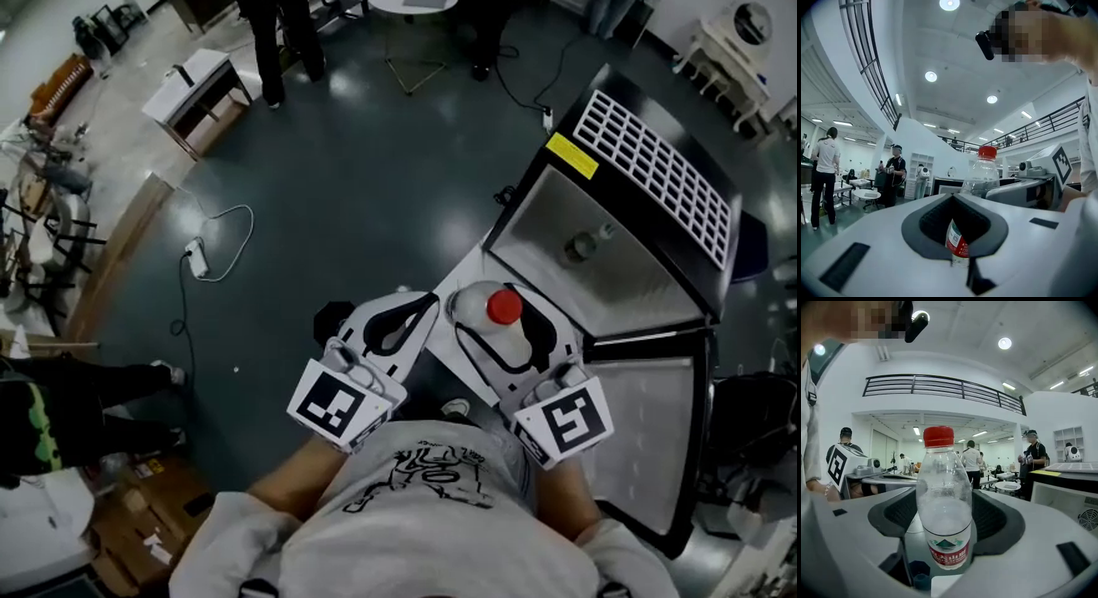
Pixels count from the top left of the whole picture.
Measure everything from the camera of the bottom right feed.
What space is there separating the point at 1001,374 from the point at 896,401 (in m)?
4.622

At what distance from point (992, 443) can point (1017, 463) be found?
3834mm

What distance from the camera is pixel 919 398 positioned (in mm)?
1920

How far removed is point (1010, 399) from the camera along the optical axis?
10.295 feet

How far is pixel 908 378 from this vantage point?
2032 millimetres

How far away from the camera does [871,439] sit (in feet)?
8.507

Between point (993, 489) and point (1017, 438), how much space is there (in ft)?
6.715

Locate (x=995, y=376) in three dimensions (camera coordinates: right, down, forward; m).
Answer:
(2.196, -3.345, 3.117)

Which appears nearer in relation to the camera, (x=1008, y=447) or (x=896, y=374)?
(x=896, y=374)

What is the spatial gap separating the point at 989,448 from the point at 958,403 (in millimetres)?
5204

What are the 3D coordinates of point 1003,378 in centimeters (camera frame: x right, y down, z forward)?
(273.2, -345.8, 323.3)

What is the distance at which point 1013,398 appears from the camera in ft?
10.199

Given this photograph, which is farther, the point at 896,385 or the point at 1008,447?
the point at 1008,447

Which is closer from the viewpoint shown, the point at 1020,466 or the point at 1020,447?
the point at 1020,466

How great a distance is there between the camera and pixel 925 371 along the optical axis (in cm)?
223.8

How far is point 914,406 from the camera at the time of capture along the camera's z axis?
1902 millimetres

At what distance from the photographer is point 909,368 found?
2082 millimetres
